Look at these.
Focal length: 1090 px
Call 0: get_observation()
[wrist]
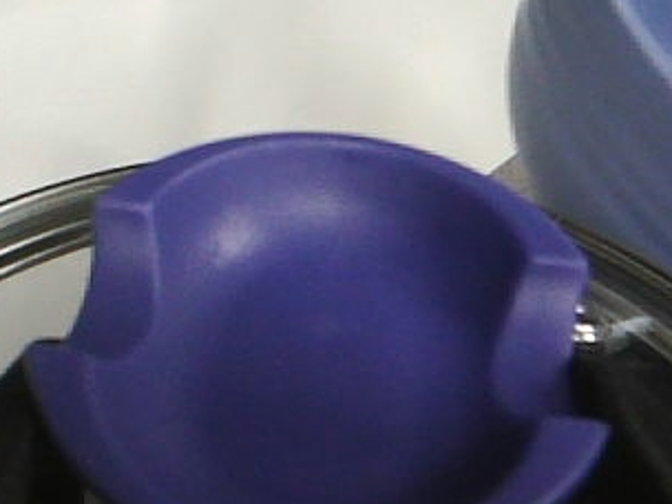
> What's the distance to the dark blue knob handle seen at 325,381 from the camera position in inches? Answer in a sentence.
By my estimate, the dark blue knob handle seen at 325,381 is 4.7 in from the camera.
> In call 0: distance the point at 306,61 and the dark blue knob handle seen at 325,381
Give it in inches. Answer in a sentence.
From the point at 306,61 to the dark blue knob handle seen at 325,381 it is 16.0 in.
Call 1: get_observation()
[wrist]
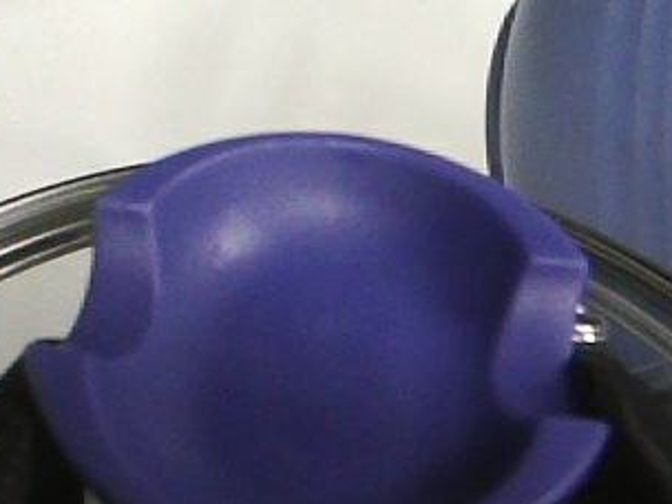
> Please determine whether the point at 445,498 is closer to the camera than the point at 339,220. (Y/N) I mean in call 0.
Y
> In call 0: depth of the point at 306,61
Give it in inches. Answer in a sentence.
The estimated depth of the point at 306,61 from the camera is 20.2 in.
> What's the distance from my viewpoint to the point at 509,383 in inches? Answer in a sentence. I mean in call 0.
The distance between the lens and the point at 509,383 is 4.5 in.
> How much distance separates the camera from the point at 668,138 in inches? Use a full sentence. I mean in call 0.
The distance between the camera and the point at 668,138 comes out to 9.1 in.
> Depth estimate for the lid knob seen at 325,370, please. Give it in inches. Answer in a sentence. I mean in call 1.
In camera coordinates, the lid knob seen at 325,370 has a depth of 4.7 in.
